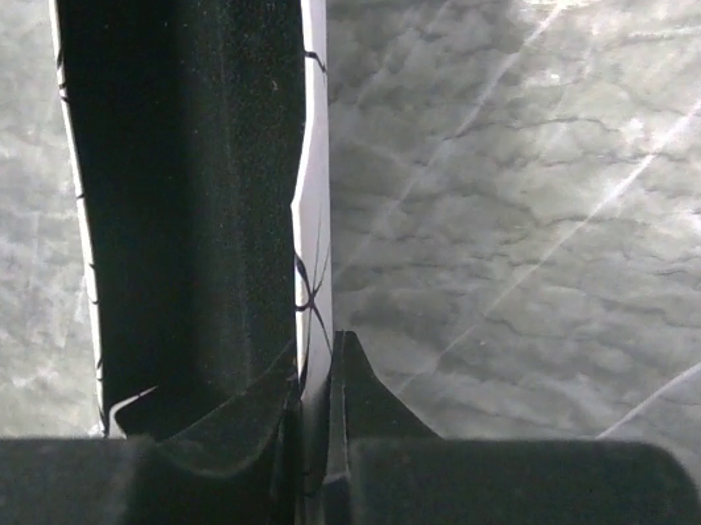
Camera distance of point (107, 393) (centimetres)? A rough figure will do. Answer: Roughly 16 cm.
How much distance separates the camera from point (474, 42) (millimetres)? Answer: Looks like 124 mm.
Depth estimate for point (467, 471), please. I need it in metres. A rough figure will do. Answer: Maybe 0.03 m.
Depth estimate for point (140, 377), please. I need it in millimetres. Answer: 170 mm, roughly.
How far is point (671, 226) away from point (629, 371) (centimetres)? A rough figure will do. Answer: Close to 3 cm.
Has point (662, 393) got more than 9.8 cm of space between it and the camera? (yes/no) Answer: Yes.
